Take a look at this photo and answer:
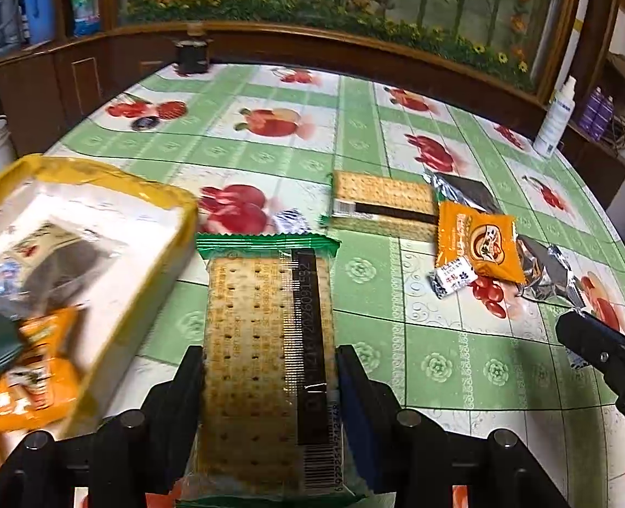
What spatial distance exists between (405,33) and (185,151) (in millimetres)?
1126

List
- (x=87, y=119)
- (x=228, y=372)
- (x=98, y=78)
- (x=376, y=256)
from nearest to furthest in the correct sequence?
(x=228, y=372), (x=376, y=256), (x=87, y=119), (x=98, y=78)

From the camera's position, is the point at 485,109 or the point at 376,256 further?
the point at 485,109

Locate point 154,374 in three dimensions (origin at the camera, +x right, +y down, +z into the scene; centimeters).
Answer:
(-8.6, 6.6, 16.2)

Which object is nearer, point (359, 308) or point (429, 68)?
point (359, 308)

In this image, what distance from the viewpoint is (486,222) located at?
0.848ft

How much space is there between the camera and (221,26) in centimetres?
97.2

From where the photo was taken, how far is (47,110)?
3.326 feet

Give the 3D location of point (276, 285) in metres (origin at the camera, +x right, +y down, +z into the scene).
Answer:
(-0.013, 0.012, 0.122)

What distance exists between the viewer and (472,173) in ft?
1.274

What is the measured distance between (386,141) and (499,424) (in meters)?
0.334

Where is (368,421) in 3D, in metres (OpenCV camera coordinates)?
(0.015, 0.042, 0.078)

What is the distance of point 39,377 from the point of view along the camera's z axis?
0.400 ft

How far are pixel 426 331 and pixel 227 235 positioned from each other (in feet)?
0.489

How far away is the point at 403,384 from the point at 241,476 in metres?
0.129

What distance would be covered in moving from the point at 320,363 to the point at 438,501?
63 millimetres

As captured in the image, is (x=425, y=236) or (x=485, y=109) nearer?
(x=425, y=236)

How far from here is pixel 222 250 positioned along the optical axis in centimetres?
13.1

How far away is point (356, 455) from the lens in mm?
78

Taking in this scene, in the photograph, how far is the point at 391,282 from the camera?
0.783ft

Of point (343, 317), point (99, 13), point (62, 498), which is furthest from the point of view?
point (99, 13)

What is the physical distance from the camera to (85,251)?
189 millimetres

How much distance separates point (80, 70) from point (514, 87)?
1.750 meters
